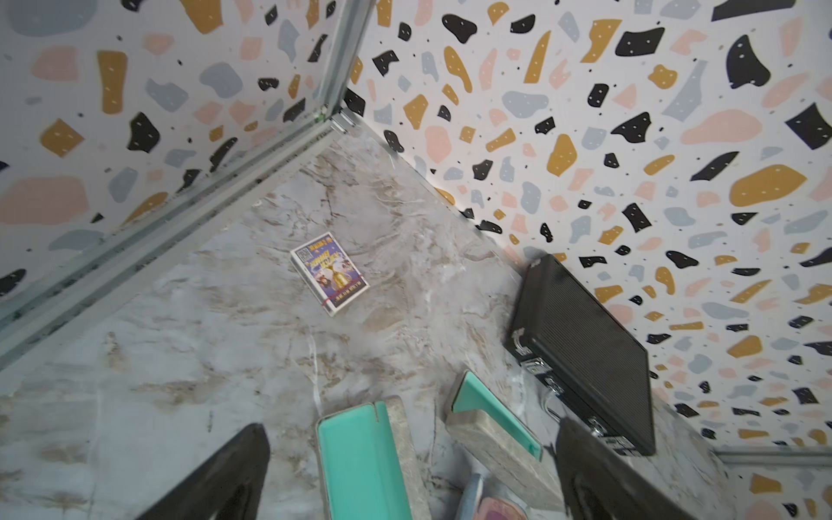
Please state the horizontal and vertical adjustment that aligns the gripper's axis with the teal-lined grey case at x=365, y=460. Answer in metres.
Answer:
0.049 to the left, 0.222 down
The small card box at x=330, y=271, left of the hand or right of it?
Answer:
left
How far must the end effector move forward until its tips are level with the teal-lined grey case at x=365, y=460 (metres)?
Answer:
0.130
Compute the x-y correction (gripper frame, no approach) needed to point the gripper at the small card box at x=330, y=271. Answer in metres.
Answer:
0.100 to the left, 0.078 down
